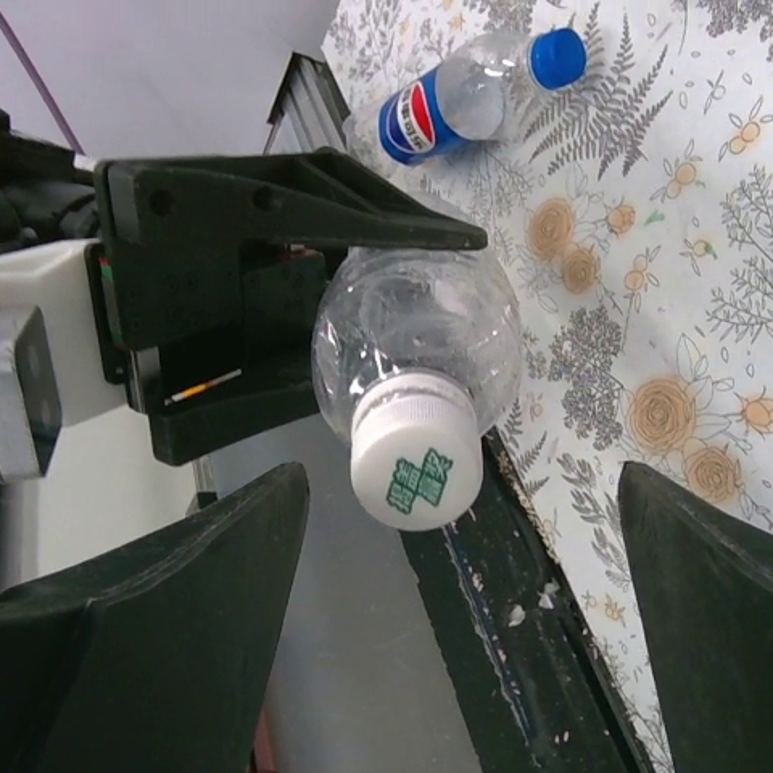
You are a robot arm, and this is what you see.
Prompt: After turning the printed photo 360 degrees, which side of the blue cap at pixel (559, 52) is the white cap at pixel (416, 454) on, right or left?
Response: left

Prompt: A vertical line sweeps across the photo from right to left. Which does it reach last, the white cap at pixel (416, 454) or the blue cap at pixel (559, 52)?
Response: the white cap

